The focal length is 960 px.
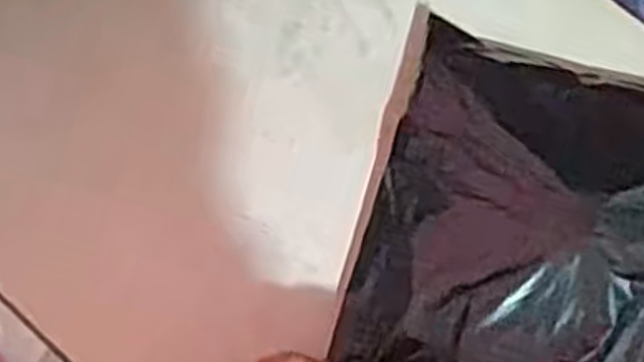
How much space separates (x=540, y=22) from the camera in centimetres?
69.3

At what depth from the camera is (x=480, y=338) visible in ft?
1.91

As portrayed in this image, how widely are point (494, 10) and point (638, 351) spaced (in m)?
0.28

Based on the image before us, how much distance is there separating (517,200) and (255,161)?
0.20m

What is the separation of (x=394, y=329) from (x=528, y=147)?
0.473 ft

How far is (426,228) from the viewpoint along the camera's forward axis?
0.62 metres

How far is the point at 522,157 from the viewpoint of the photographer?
60.1 cm

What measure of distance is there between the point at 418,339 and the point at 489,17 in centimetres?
25.4

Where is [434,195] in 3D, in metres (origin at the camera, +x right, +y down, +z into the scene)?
(0.073, 0.010, 0.621)

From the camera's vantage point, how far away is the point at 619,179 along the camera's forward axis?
57.5 centimetres

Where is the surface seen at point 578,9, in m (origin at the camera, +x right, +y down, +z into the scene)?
(0.187, -0.127, 0.688)

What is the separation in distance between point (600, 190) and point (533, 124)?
0.06 m

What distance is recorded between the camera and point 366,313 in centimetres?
62.2

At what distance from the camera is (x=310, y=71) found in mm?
711

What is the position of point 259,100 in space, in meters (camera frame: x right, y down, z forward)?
(-0.043, -0.057, 0.704)

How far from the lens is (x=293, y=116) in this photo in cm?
70.2

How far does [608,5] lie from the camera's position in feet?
2.23
